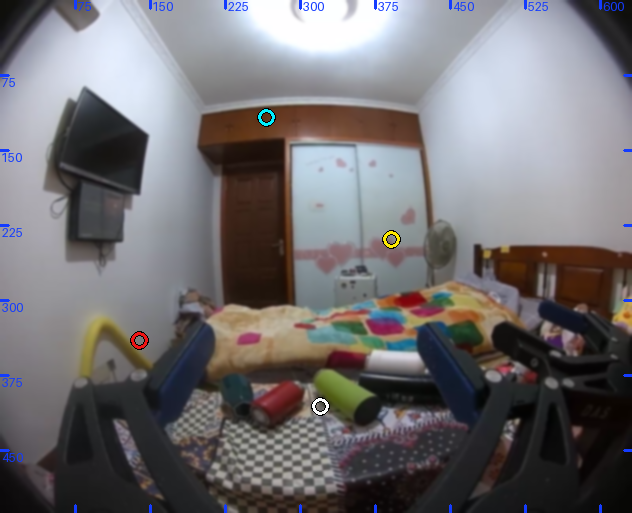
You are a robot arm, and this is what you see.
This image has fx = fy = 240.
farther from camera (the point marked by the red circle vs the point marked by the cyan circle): The point marked by the cyan circle
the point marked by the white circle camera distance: 18 in
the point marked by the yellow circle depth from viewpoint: 97 in
